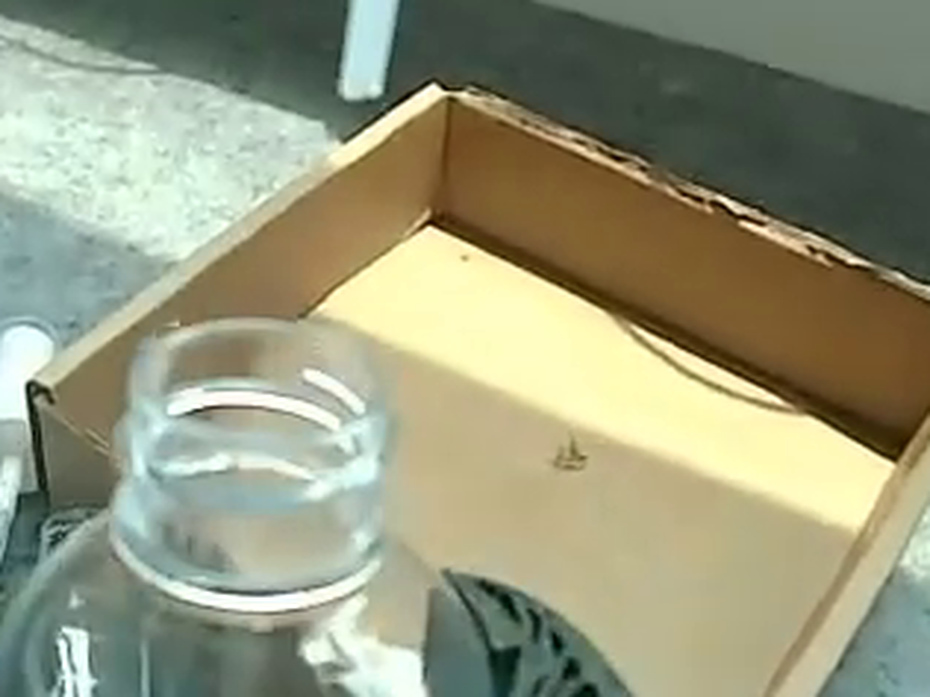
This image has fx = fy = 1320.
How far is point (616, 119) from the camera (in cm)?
42.0
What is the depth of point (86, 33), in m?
0.443
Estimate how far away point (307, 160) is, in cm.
39.8
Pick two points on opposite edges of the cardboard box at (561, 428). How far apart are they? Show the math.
Actual span ≈ 15.5 cm
Opposite edges: (193, 258), (885, 578)
Apparent span = √((885 − 193)² + (578 − 258)²) = 762 px
